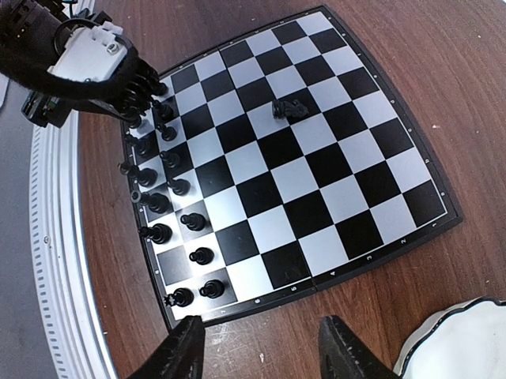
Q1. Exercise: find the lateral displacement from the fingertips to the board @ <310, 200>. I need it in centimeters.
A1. right: 4.1 cm

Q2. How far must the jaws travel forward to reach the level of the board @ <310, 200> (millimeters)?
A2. 131 mm

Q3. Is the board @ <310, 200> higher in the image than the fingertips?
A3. yes

